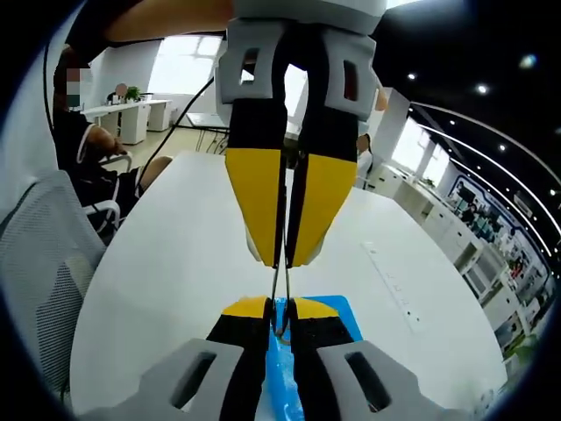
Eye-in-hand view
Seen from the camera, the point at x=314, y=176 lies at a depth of 6.6 cm.
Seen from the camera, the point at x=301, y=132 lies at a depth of 7.1 cm.
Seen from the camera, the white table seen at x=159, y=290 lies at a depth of 20.1 cm.
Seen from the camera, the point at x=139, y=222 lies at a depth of 28.2 cm.
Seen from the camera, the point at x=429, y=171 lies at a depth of 446.4 cm.
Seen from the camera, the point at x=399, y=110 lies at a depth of 325.0 cm.
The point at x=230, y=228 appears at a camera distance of 36.3 cm.
